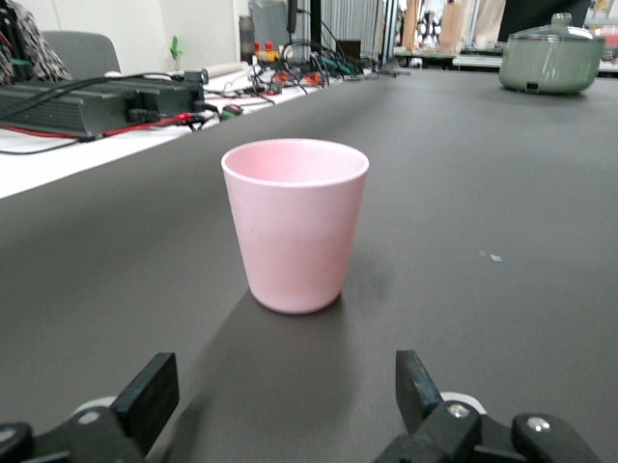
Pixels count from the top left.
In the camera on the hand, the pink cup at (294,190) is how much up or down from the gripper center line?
82 millimetres up
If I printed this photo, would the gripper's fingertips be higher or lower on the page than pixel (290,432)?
higher
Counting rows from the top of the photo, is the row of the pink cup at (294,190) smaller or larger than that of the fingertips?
smaller
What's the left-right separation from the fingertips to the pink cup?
3 millimetres right
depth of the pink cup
163 millimetres
